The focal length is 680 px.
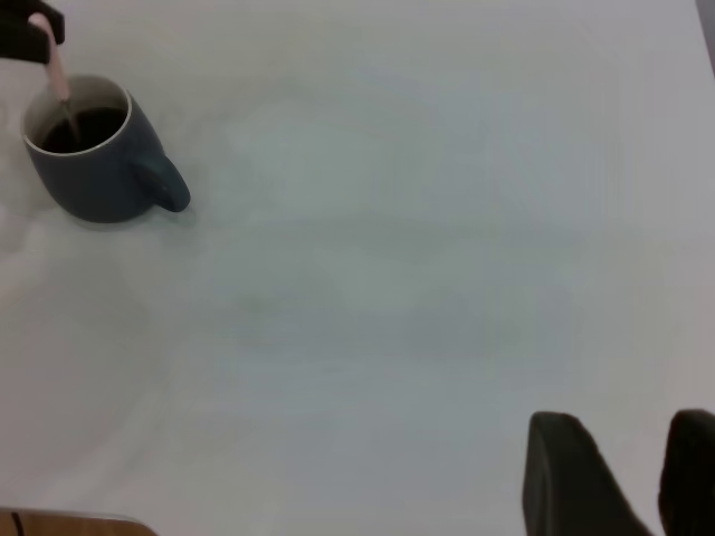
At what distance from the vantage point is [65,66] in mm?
659

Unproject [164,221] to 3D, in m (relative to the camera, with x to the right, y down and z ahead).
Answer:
(-0.156, -0.044, 0.569)

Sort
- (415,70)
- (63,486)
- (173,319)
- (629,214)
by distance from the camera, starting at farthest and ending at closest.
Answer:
(415,70)
(629,214)
(173,319)
(63,486)

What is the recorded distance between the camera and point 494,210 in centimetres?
57.3

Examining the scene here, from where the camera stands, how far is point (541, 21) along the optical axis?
68.8 centimetres

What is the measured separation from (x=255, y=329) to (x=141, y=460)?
0.121m

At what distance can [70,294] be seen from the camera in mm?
535

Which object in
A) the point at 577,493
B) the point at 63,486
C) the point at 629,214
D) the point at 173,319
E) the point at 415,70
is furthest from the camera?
the point at 415,70

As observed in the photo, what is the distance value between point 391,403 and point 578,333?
0.501 ft

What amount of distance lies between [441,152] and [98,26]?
1.217ft

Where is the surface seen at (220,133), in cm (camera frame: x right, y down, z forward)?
(-11.8, -12.7, 61.6)

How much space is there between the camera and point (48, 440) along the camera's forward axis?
0.477 m

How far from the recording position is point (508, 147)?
0.606m

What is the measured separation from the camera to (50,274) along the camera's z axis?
0.544m

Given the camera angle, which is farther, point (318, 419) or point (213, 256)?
point (213, 256)

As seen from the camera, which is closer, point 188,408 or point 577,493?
point 577,493

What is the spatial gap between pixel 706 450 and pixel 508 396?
1.267 feet

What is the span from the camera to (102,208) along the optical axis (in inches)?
21.55

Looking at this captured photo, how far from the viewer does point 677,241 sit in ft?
1.824

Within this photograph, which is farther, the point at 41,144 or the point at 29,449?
the point at 41,144

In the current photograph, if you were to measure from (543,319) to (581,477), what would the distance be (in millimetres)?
437

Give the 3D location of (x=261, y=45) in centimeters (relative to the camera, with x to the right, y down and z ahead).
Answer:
(-8.8, -22.6, 67.4)

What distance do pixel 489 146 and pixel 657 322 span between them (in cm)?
20.5
